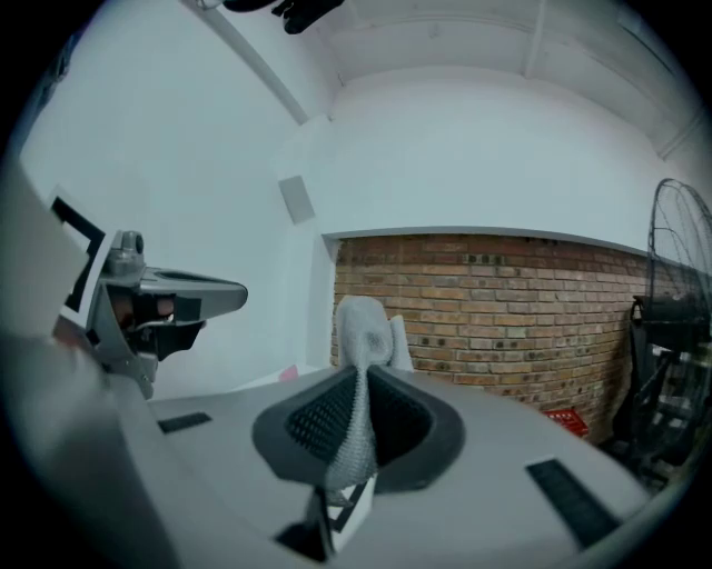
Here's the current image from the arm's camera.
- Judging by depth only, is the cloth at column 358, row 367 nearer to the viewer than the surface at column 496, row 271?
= yes
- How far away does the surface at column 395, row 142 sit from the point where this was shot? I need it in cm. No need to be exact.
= 75
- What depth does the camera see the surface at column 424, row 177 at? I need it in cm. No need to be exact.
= 69
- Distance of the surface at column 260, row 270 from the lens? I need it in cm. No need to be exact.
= 66
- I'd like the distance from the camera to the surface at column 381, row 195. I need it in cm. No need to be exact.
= 75
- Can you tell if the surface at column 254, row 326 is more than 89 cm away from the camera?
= no
